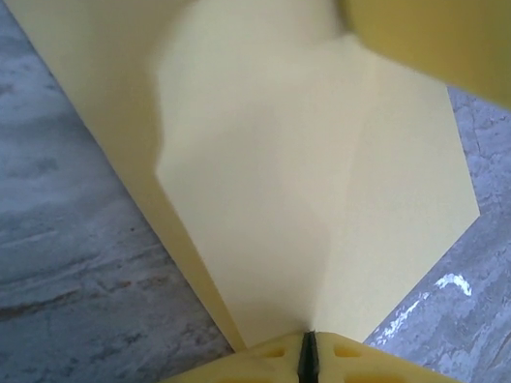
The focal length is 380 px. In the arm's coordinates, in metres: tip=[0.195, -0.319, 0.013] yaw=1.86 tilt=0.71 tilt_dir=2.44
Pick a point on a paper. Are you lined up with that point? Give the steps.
Paper: pixel (308, 171)
Where the gripper would land if lowered straight down: (301, 349)
Offset right in the picture ≈ 0.000 m
Offset up in the picture ≈ 0.044 m
Picture right, in the arm's axes = (cos(yaw), sin(yaw)) = (cos(1.86), sin(1.86)) = (-0.285, 0.958)
Picture up, in the arm's axes = (-sin(yaw), cos(yaw)) = (-0.958, -0.285)
Move = offset right × picture right + offset up × picture up = 0.000 × (-0.285, 0.958) + 0.044 × (-0.958, -0.285) = (-0.042, -0.013) m
New position = tip + move = (0.195, -0.319) + (-0.042, -0.013) = (0.153, -0.332) m
Length of the move = √((-0.042)² + (-0.013)²) = 0.044 m
Lined up (within 0.02 m)? 0.044 ≥ 0.02, so no
